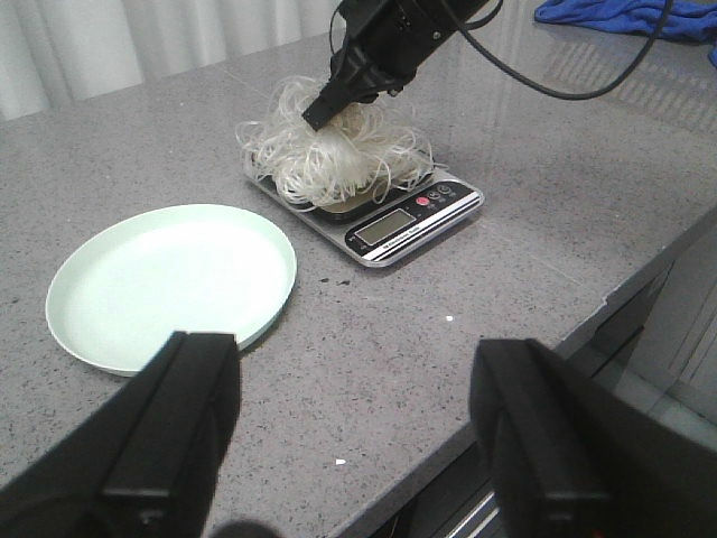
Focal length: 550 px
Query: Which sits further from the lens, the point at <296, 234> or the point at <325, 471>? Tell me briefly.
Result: That's the point at <296, 234>.
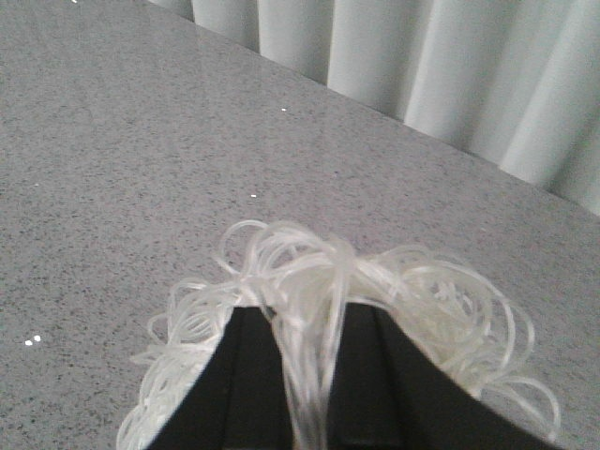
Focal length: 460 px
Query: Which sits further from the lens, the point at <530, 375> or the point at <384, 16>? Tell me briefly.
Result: That's the point at <384, 16>.
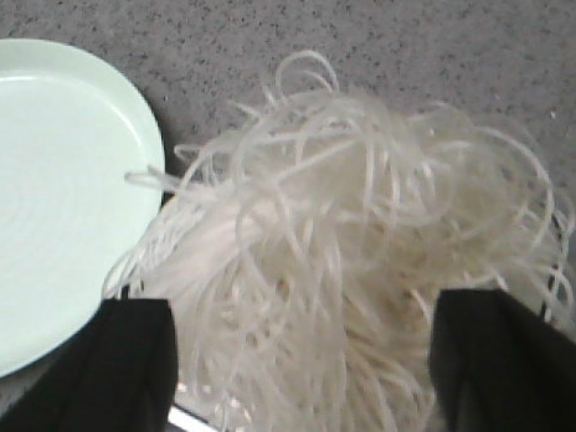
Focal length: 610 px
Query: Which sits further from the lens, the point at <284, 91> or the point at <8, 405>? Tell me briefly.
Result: That's the point at <284, 91>.
